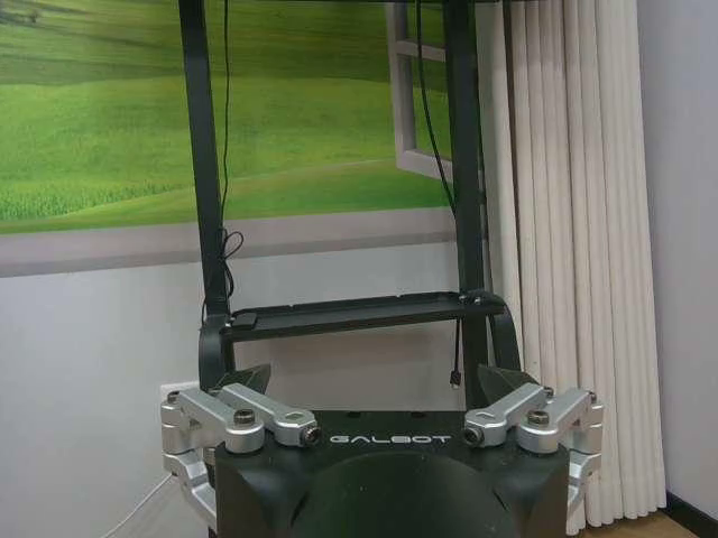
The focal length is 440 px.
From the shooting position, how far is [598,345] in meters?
0.975

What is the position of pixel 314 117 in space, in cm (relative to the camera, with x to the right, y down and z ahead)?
(-8.8, -34.4, 96.7)

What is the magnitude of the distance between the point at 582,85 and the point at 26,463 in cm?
140.9

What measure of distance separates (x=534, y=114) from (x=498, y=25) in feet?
0.667

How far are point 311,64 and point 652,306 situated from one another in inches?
37.25

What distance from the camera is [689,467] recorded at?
39.10 inches

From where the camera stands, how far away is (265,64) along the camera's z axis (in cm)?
93.8

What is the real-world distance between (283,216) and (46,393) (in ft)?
1.989

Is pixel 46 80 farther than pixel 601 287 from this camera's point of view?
No

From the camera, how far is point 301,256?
980 millimetres

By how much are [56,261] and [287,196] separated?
1.591 feet

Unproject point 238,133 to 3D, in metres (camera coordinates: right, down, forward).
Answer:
(-0.248, -0.297, 0.936)

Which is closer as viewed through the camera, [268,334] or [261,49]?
[268,334]

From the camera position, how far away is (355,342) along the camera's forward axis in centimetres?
101.7

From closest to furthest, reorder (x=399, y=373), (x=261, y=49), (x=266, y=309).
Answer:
(x=266, y=309), (x=261, y=49), (x=399, y=373)

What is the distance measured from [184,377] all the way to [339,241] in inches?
17.63

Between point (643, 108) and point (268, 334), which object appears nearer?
point (268, 334)

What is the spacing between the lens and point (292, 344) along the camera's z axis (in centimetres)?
98.6

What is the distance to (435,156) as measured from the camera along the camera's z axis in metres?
1.028

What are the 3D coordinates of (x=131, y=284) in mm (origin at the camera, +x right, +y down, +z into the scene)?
(-464, 23, 911)

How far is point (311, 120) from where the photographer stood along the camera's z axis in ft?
3.171

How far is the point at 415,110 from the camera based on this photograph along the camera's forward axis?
3.327ft

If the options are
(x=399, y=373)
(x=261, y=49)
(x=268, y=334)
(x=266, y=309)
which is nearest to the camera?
(x=268, y=334)
